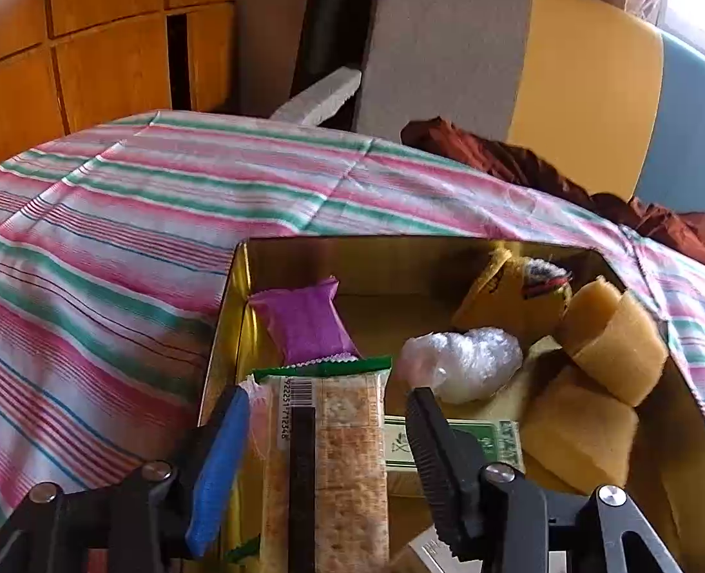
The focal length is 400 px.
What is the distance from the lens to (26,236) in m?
0.301

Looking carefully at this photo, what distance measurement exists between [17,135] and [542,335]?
835 millimetres

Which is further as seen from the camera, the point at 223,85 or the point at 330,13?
the point at 223,85

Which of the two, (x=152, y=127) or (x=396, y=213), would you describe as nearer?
(x=396, y=213)

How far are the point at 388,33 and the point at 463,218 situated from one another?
719 millimetres

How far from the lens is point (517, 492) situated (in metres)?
0.069

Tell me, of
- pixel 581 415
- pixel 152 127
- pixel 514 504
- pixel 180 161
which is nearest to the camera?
pixel 514 504

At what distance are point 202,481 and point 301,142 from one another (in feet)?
1.543

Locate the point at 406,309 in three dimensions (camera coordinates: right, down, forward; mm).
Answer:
(39, 16, 285)

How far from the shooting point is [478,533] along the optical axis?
65mm

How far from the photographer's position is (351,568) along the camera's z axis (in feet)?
0.391

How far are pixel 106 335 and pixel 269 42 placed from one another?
123.1cm

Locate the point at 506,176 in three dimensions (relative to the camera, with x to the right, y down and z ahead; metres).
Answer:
(0.224, -0.158, 0.531)

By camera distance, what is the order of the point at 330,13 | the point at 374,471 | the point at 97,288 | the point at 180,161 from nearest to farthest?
the point at 374,471, the point at 97,288, the point at 180,161, the point at 330,13

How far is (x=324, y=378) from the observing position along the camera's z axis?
17.0 cm

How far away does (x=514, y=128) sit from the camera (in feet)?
2.852

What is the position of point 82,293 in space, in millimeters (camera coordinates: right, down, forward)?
(-212, 5, 260)

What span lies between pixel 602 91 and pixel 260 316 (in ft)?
3.262

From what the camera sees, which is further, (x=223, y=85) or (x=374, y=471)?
(x=223, y=85)

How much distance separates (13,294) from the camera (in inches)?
9.64

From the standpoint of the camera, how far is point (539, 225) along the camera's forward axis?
1.292ft

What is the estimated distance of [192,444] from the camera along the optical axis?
8.3cm

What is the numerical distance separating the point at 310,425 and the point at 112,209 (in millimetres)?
328
